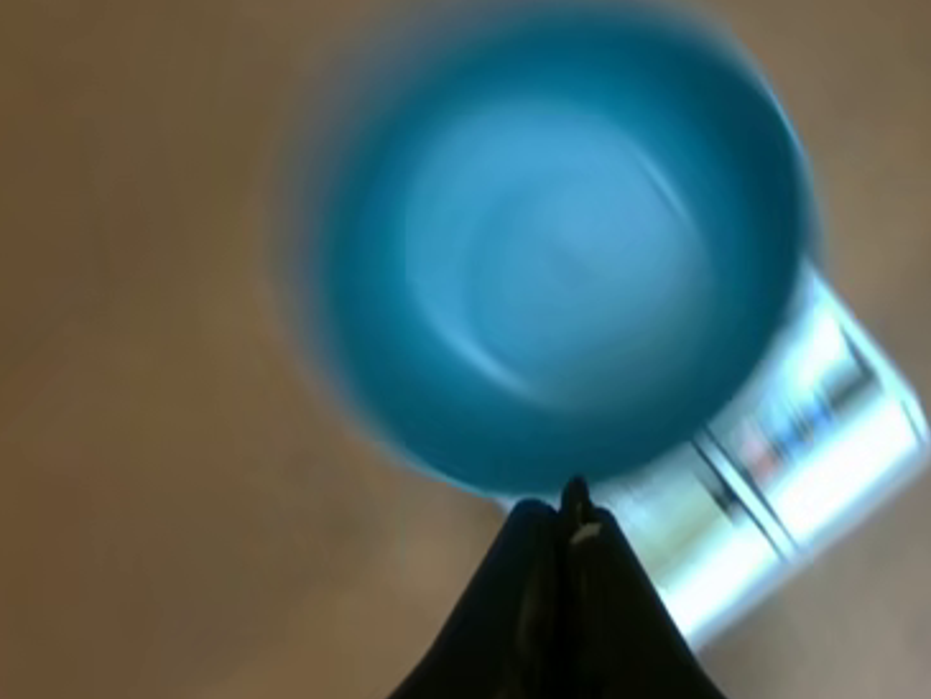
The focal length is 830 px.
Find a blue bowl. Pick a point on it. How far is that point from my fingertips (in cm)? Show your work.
Where the fingertips would meet: pixel (562, 542), depth ~ 9.5 cm
Blue bowl: pixel (554, 223), depth ~ 34.1 cm
Ahead = object depth - fingertip depth = 34.1 - 9.5 = 24.6 cm
Right of the fingertips ~ -0.6 cm
Down from the fingertips ~ -4.4 cm
Total distance = sqrt(ahead**2 + right**2 + down**2) = sqrt(24.6**2 + (-0.6)**2 + (-4.4)**2) = 25.0 cm
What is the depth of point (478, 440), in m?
0.292
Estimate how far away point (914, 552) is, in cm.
34.2
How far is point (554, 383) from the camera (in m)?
0.328
